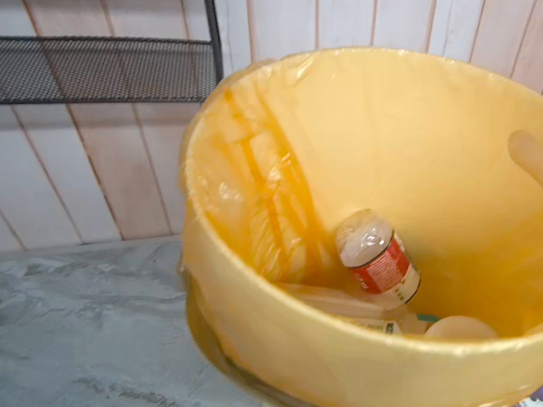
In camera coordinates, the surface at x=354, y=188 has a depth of 40.7 cm.
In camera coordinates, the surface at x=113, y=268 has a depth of 59.3 cm.
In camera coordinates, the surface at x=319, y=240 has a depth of 42.6 cm.
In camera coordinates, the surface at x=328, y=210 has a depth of 41.5 cm.
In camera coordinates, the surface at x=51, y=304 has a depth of 55.7 cm.
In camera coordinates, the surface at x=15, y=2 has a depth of 47.9 cm.
